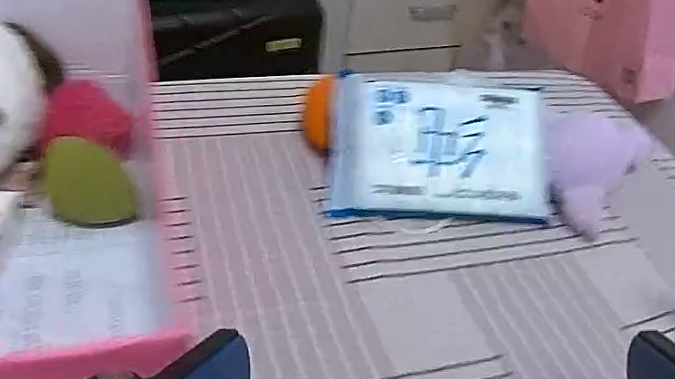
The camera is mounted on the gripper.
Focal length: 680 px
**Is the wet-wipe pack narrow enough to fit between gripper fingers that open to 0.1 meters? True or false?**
true

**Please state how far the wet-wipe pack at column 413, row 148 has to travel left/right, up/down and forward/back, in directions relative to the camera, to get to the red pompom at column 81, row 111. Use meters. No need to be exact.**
left by 0.18 / up by 0.02 / back by 0.04

